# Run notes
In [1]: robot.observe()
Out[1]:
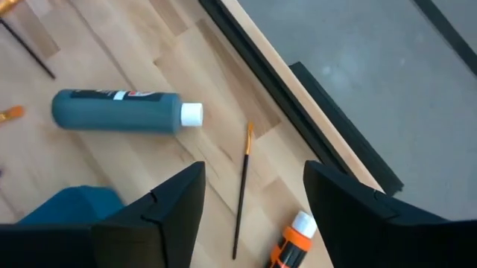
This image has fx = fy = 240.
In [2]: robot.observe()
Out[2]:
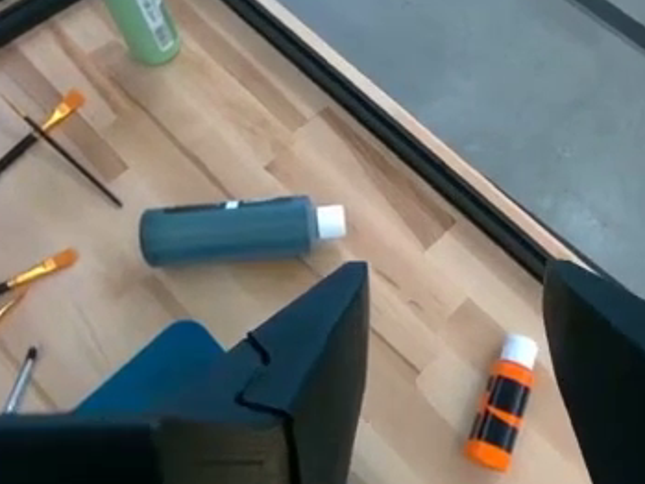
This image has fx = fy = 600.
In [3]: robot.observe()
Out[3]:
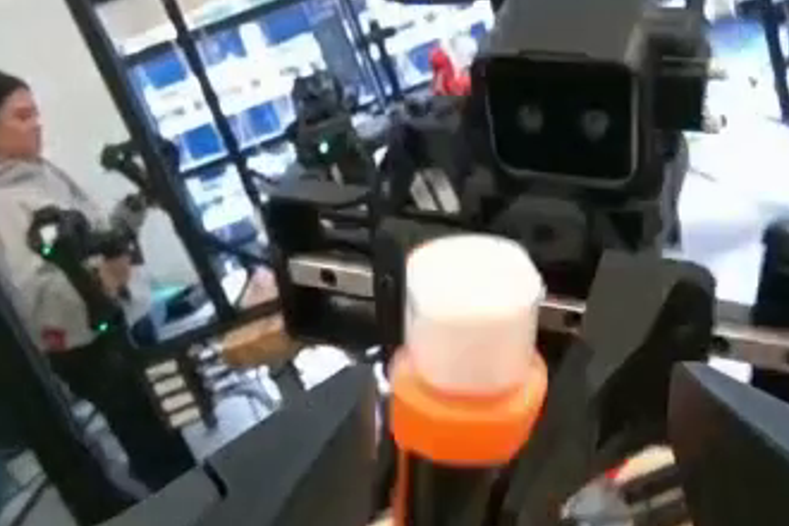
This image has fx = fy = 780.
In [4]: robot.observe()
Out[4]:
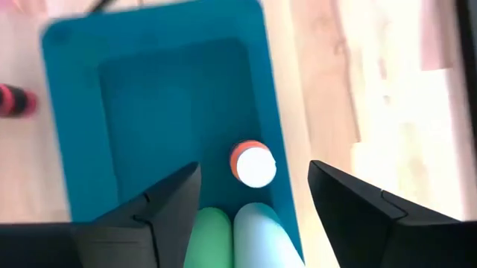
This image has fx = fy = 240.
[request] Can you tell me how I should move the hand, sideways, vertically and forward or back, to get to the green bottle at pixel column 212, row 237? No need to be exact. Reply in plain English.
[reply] 1 inch left, 3 inches down and 2 inches forward, relative to the hand.
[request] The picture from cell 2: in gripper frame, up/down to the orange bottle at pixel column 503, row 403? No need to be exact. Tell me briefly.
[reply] 10 inches down in the tool frame.
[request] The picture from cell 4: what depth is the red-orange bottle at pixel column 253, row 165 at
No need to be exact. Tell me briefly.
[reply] Roughly 6 inches.
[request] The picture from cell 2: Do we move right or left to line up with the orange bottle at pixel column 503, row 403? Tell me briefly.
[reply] Looks like right.
